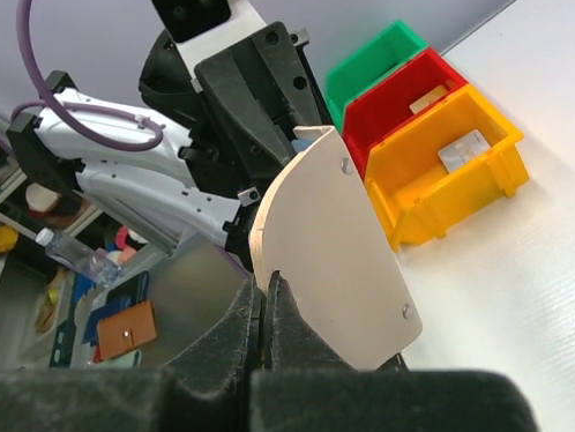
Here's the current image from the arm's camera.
Which is closer to where the photo was taken from, pixel 330,272 or pixel 355,16? Answer in JSON.
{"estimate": "pixel 330,272"}
distance from camera to pixel 47,319? Report lengths in cm. Answer in JSON.
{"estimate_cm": 248.5}
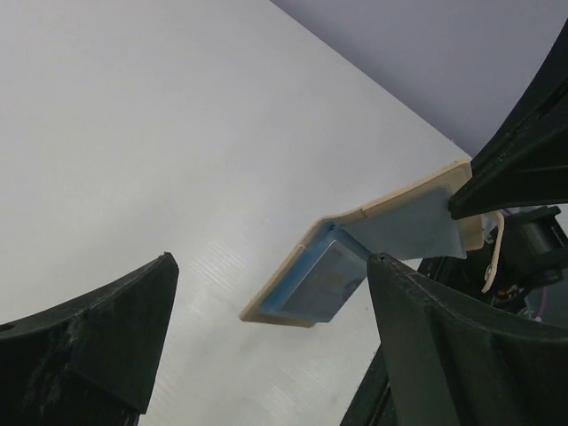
Which is closer to where the photo was taken from, pixel 374,132 or pixel 145,131? Answer in JSON.
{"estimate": "pixel 145,131"}
distance from camera to pixel 47,381? Report lengths in cm. Answer in JSON.
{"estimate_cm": 6.9}
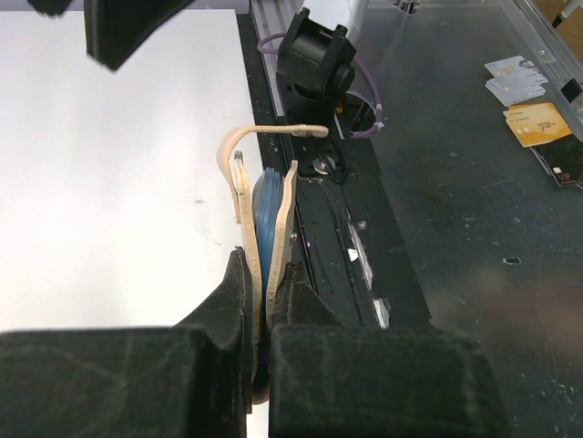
Which is closer to where the photo was taken from, pixel 48,253 or pixel 384,114? Answer in JSON.
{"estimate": "pixel 48,253"}
distance from camera to pixel 536,403? Report lengths in cm. Answer in JSON.
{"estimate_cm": 37.4}
